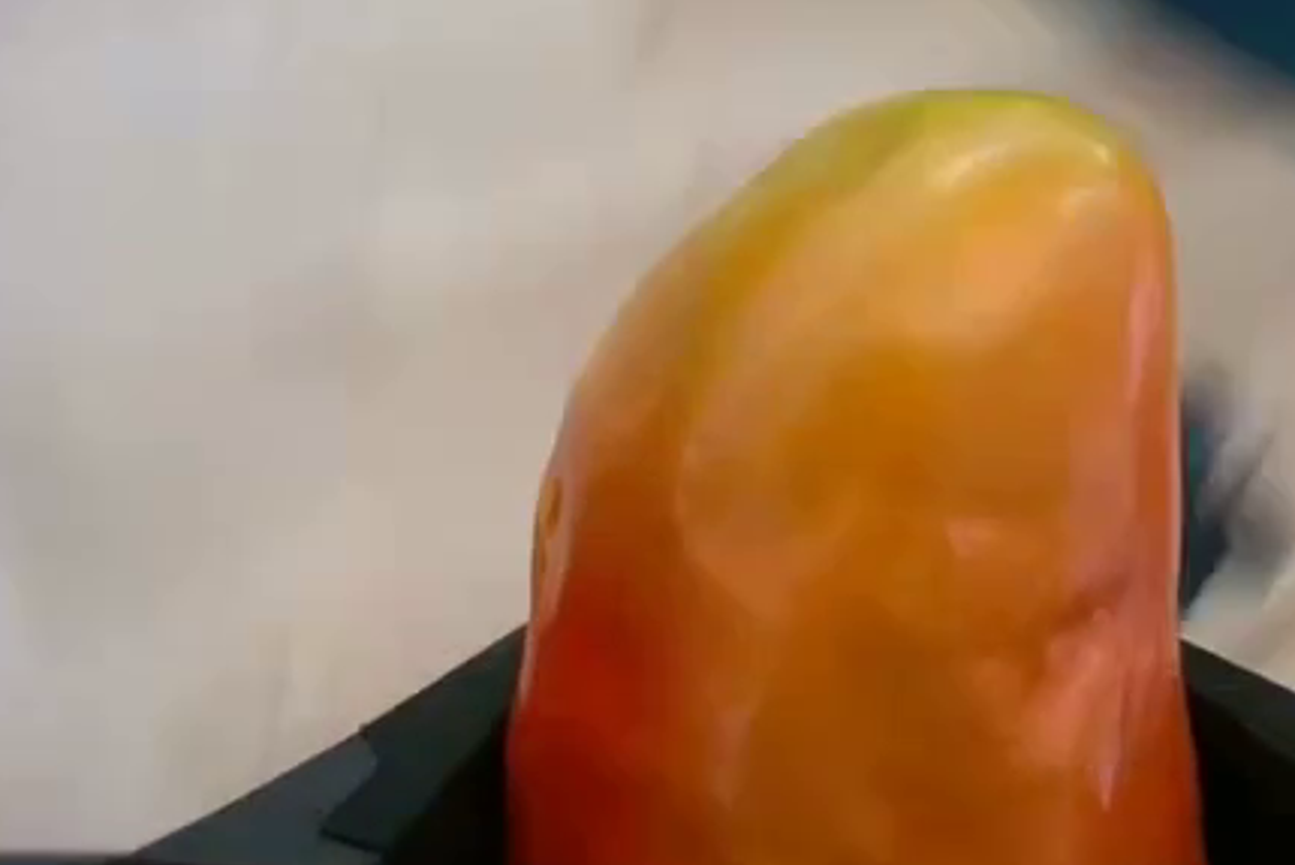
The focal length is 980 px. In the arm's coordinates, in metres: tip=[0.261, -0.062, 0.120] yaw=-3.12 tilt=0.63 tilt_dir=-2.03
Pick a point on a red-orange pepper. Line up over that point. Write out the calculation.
Red-orange pepper: at (868, 577)
Going straight down, the gripper lands at: (830, 667)
Error right in the image ≈ -0.016 m, ignoring height (the point only appears right of the landing spot because of the viewpoint)
Error up in the image ≈ 0.004 m
Image right, in the arm's axes = (cos(yaw), sin(yaw)) = (cos(-3.12), sin(-3.12)) = (-1.000, -0.022)
Image up, in the arm's axes = (-sin(yaw), cos(yaw)) = (0.022, -1.000)
Move = error right · image right + error up · image up = -0.016 · (-1.000, -0.022) + 0.004 · (0.022, -1.000) = (0.016, -0.004) m
New position = tip + move = (0.261, -0.062) + (0.016, -0.004) = (0.277, -0.066) m
Distance to move = √(0.016² + (-0.004)²) = 0.016 m
Lined up before moving (within 0.02 m)? 0.016 < 0.02, so yes
